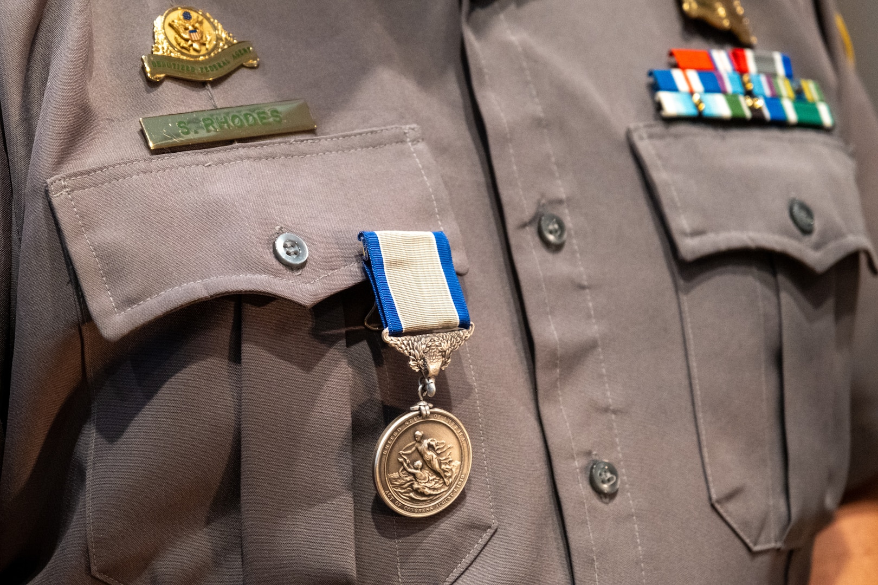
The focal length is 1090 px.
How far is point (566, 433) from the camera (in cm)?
42.0
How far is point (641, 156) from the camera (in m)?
0.46
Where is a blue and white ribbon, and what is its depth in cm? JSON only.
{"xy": [413, 281], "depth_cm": 38.3}
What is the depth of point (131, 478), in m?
0.38
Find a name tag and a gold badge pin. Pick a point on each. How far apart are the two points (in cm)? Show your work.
Name tag: at (226, 124), depth ≈ 39.1 cm
Gold badge pin: at (194, 47), depth ≈ 39.8 cm
Gap in the image plane ≈ 3.2 cm
Depth gap = 39.8 − 39.1 = 0.7 cm
Straight-line distance = √(gap in the image plane² + depth gap²) = √(3.2² + 0.7²) = 3.3 cm
